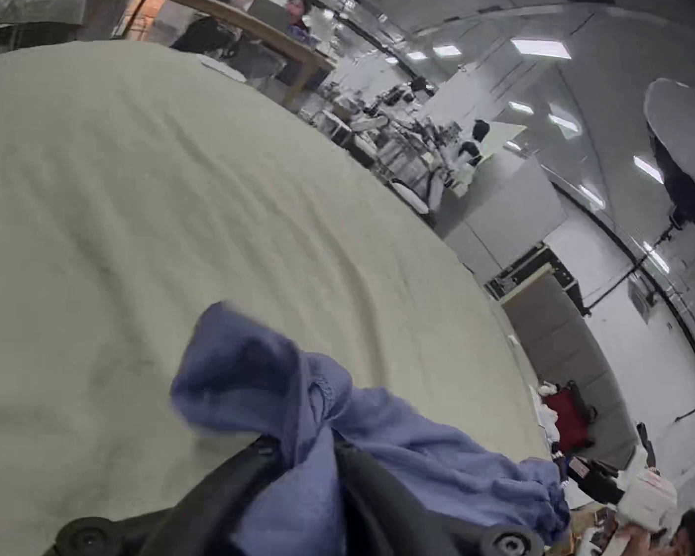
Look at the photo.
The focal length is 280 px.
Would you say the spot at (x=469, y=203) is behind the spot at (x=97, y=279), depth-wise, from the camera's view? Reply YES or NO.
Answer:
YES
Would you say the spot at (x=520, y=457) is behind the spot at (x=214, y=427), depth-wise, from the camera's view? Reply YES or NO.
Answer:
YES
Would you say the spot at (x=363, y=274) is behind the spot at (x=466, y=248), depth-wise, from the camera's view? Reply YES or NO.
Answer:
NO
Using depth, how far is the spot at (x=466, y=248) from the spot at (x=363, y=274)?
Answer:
Estimated: 3436 millimetres.
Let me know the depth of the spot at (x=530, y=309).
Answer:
Roughly 1303 millimetres from the viewpoint.
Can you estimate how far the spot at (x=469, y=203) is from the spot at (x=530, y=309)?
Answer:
Straight line: 2387 millimetres.
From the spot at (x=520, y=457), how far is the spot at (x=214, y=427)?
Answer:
Estimated: 601 millimetres.
